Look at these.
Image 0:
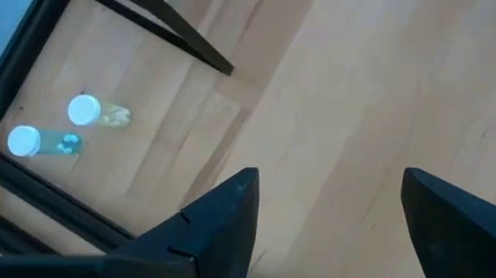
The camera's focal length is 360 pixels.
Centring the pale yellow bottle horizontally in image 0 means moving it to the right.
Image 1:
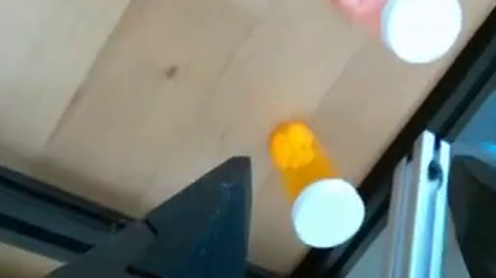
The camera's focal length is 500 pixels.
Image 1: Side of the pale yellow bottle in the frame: right.
